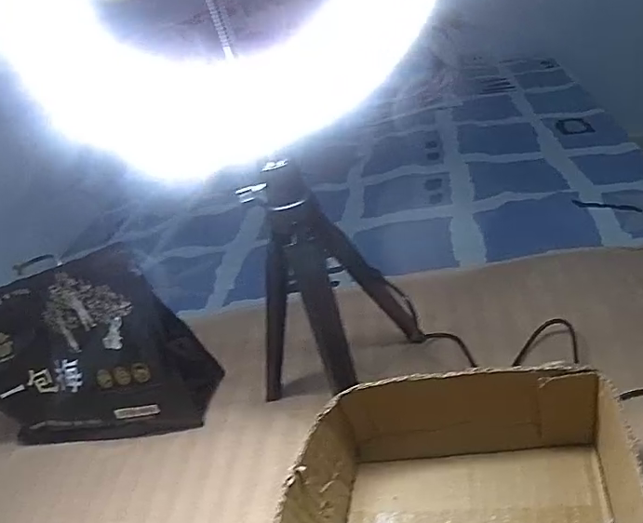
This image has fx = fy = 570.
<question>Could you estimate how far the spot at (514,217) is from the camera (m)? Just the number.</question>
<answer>0.627</answer>
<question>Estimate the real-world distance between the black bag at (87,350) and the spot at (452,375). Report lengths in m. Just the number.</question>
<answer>0.310</answer>
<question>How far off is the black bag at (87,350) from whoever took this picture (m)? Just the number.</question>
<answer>0.458</answer>
